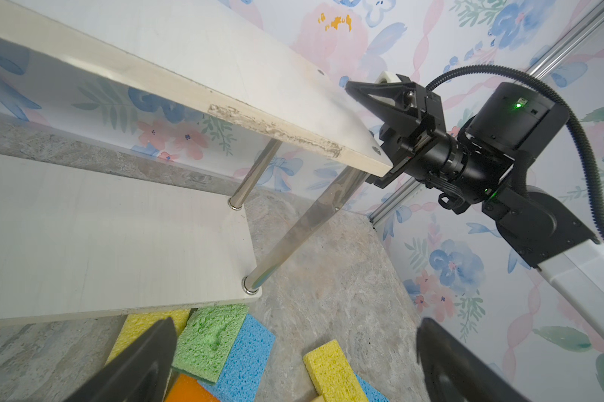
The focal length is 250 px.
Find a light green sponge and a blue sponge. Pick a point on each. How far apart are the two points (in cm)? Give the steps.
Light green sponge: pixel (207, 338), depth ≈ 34.7 cm
Blue sponge: pixel (234, 390), depth ≈ 33.0 cm
Difference across the image ≈ 6.8 cm
Depth difference = 34.7 - 33.0 = 1.7 cm
Straight-line distance = sqrt(difference across the image^2 + depth difference^2) = sqrt(6.8^2 + 1.7^2) = 7.0 cm
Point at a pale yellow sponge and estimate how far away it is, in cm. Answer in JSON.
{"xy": [334, 379], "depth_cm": 43.2}
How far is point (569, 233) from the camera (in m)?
0.239
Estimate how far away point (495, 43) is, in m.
0.618
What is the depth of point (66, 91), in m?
0.446
